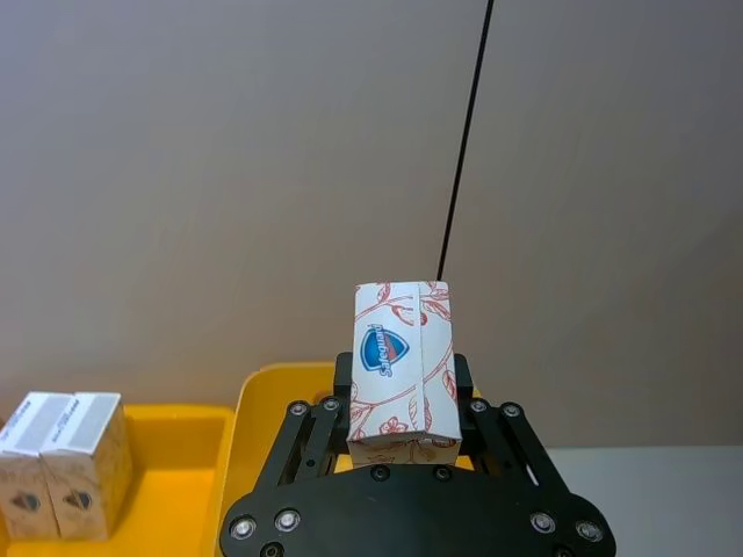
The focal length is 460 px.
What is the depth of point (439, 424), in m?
0.140
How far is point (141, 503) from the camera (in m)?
0.393
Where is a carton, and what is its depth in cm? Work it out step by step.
Pixel: (403, 411)
Edge pixels: (352, 374), (453, 371)
Apparent size = sqrt((453 - 352)^2 + (374 - 371)^2) = 101 px
Physical size ≈ 3.3 cm
Depth = focal length * physical size / apparent size = 460 * 3.3 / 101 = 15.0 cm
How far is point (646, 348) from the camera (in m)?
0.440
